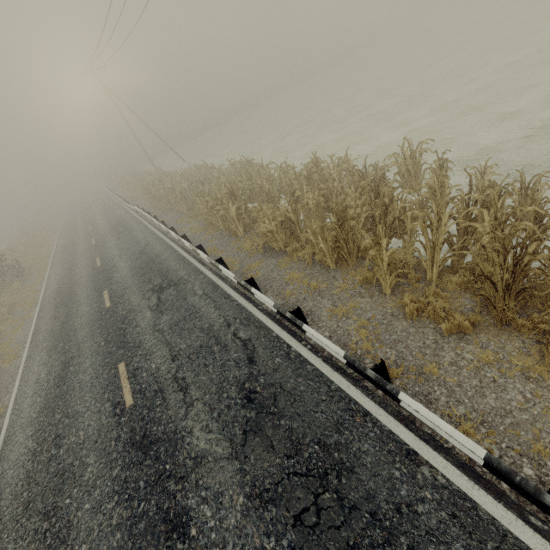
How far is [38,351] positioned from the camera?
34.7 feet

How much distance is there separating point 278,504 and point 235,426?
4.73 ft

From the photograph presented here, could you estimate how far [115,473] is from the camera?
5219 mm

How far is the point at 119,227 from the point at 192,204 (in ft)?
25.5

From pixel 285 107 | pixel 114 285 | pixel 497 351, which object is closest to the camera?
pixel 497 351

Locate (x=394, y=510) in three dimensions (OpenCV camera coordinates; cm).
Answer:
(147, 291, 340)

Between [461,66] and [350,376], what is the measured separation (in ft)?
87.7

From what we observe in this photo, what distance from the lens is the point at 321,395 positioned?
4883 millimetres

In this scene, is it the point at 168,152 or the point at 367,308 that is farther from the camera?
the point at 168,152

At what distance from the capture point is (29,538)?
4984 mm

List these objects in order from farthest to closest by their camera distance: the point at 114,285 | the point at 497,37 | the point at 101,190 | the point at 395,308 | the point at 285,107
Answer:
the point at 101,190 > the point at 285,107 > the point at 497,37 > the point at 114,285 > the point at 395,308

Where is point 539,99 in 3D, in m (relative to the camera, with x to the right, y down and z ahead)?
(11.15, -7.41, 11.60)

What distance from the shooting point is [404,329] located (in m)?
5.43

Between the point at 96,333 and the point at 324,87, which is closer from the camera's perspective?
the point at 96,333

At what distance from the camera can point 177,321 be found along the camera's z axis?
829 cm

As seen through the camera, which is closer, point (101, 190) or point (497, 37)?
point (497, 37)

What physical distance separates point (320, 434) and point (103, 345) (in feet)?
25.2

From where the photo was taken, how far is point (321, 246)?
7.11 metres

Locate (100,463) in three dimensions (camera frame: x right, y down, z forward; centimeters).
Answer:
(-350, 379, 553)

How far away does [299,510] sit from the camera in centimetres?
374

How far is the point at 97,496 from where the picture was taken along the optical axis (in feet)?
16.5

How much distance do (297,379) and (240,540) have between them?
242cm
